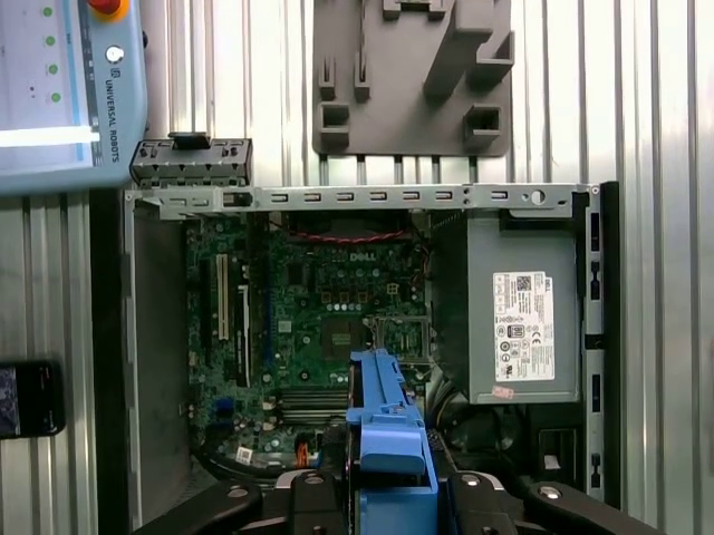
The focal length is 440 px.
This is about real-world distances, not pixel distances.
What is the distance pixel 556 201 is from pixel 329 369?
269mm

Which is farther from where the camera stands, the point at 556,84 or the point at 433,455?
the point at 556,84

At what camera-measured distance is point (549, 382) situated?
1.023 ft

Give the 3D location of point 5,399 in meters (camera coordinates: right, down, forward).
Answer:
(-0.367, 0.133, 0.455)

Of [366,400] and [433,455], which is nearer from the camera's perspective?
[433,455]

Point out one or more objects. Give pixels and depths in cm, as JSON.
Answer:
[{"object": "grey power supply", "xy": [522, 324], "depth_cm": 31.2}, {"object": "green motherboard", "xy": [324, 324], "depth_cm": 45.1}]

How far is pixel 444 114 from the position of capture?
460 mm

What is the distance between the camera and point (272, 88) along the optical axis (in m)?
0.46

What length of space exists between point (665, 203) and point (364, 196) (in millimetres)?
372

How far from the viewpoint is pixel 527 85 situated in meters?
0.47

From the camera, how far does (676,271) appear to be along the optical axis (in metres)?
0.47

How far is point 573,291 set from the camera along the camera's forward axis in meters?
0.31

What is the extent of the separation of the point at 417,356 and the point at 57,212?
16.09 inches

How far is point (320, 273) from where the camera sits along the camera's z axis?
0.45 m

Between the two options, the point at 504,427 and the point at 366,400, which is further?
the point at 504,427

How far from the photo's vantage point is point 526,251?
31.2cm

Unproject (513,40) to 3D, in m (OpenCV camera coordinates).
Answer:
(0.151, -0.224, 0.423)

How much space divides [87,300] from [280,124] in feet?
0.91
